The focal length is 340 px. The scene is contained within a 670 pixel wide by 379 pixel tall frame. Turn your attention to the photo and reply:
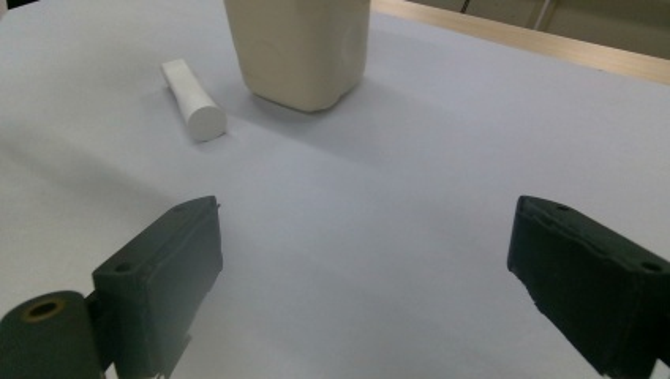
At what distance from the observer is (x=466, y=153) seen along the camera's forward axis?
23.0cm

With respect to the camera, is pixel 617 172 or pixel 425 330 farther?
pixel 617 172

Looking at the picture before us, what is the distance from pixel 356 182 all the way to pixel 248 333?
10.5 centimetres

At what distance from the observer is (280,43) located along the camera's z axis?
0.22 metres

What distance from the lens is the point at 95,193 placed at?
21.2cm

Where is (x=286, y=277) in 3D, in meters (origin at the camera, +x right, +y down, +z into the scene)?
(-0.024, 0.044, 0.172)

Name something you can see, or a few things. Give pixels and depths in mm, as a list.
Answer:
- short white cylinder [193, 100]: 233 mm
- cream square cup [297, 49]: 215 mm

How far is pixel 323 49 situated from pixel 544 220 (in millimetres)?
175

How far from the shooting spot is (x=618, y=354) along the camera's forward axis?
0.212ft

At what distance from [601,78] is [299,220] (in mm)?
286

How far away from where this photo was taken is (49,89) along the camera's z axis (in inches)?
11.43

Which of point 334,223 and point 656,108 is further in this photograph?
point 656,108

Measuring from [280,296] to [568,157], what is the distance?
0.20 m

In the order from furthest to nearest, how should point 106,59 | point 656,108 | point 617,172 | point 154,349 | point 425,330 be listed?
1. point 106,59
2. point 656,108
3. point 617,172
4. point 425,330
5. point 154,349

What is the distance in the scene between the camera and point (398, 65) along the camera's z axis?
30.5 cm

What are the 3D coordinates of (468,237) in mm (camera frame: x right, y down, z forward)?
(73, 27, 186)

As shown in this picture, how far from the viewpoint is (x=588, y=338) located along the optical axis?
0.233 feet

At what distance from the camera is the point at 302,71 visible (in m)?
0.23
